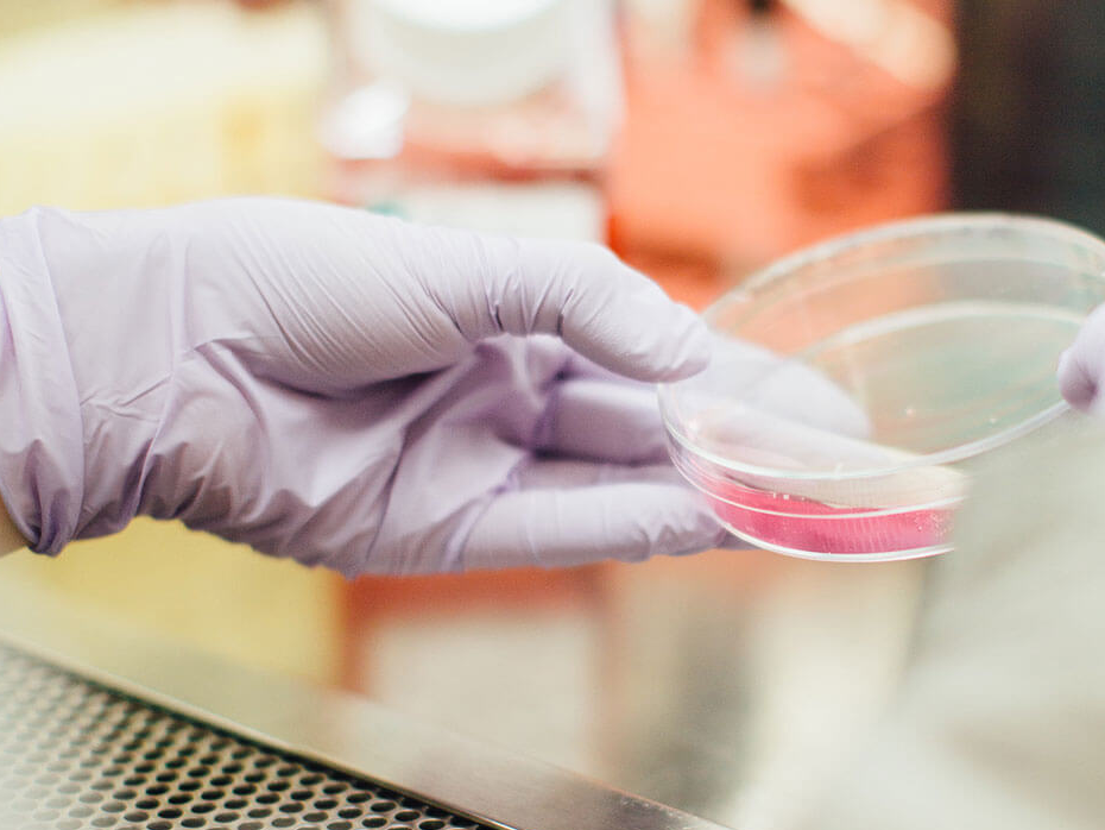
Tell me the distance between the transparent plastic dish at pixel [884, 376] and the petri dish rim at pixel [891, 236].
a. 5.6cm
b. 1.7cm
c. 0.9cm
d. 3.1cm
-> d
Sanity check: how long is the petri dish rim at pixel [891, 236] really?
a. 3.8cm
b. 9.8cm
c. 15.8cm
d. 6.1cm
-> b
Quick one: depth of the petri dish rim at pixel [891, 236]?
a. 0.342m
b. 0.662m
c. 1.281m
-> a
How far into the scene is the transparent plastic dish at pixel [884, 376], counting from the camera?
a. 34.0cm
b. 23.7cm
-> a
